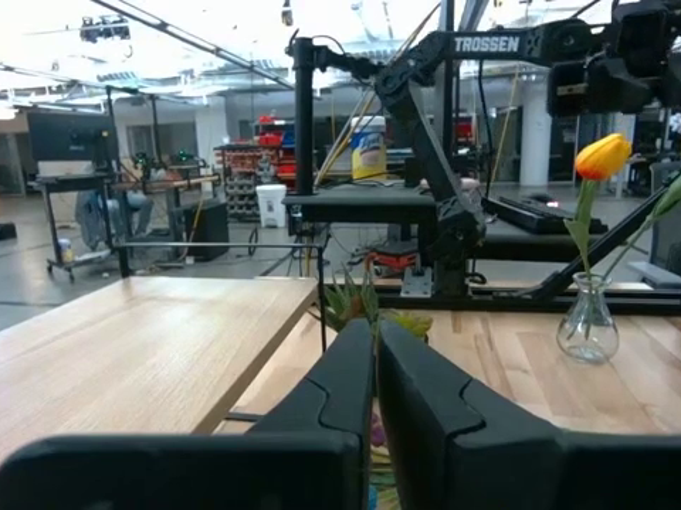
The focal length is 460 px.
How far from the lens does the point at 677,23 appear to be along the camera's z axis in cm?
50.1

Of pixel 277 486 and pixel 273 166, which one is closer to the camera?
pixel 277 486

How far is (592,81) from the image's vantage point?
0.53 m

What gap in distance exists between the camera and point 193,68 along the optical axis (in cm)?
434.2

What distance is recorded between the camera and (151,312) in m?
0.35

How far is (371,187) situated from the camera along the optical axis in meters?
1.33

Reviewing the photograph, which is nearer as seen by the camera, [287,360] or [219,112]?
[287,360]

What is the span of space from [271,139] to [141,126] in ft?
4.20

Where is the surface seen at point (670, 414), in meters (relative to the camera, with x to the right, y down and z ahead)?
(0.324, 0.157, 0.451)

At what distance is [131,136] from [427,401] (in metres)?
4.90

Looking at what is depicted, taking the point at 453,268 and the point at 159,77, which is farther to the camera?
the point at 159,77

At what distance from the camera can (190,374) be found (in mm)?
249

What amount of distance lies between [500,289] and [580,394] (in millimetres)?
321

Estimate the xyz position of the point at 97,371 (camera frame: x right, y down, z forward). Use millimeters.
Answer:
(-137, 66, 253)

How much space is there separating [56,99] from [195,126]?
1423 mm

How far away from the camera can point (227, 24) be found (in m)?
4.23

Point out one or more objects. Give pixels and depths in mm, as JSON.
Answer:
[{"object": "vase", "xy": [586, 322], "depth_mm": 547}]

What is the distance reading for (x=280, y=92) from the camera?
440.4cm
